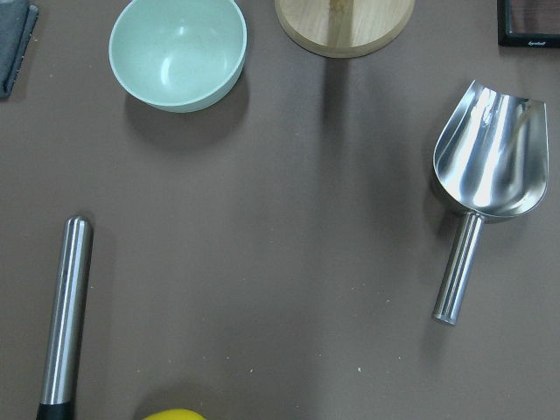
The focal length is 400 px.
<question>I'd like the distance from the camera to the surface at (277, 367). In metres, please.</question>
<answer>About 0.367 m from the camera.</answer>
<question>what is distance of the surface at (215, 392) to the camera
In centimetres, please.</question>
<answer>About 36.7 cm.</answer>
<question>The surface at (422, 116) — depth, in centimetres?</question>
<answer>The depth is 40.5 cm.</answer>
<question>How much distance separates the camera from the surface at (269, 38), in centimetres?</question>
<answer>Estimated at 43.9 cm.</answer>
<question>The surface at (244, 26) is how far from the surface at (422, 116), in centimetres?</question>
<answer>Close to 19.4 cm.</answer>
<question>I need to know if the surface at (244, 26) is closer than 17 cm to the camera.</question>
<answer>no</answer>
